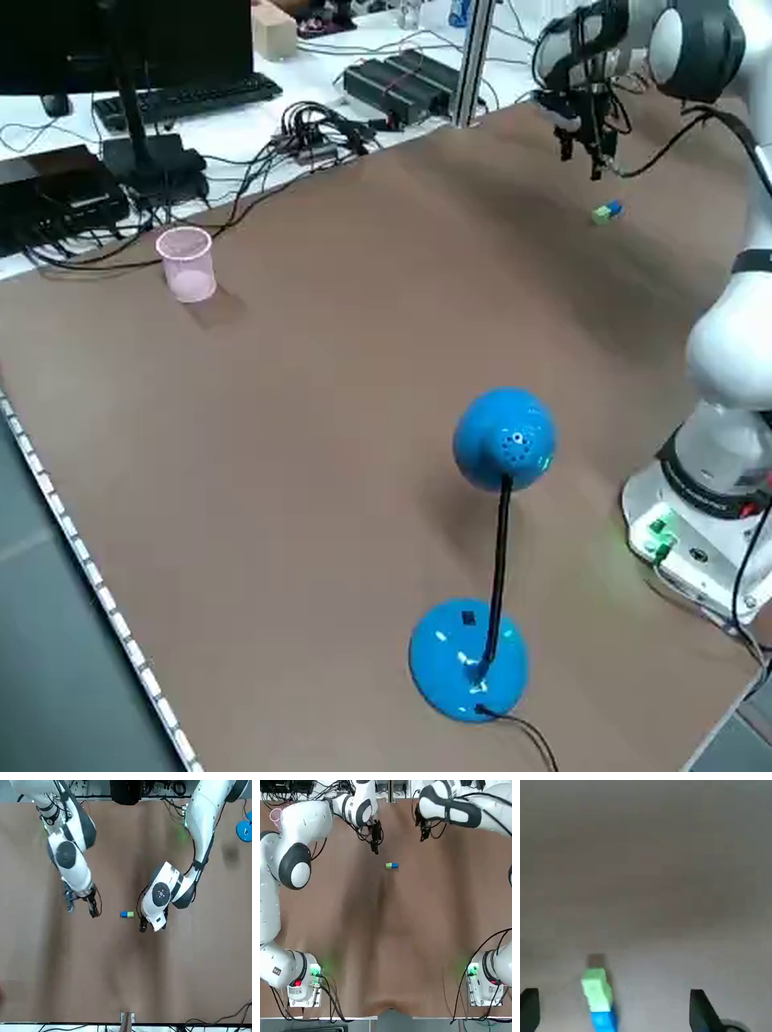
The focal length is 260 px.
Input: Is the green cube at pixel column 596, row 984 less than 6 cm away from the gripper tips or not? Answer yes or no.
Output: no
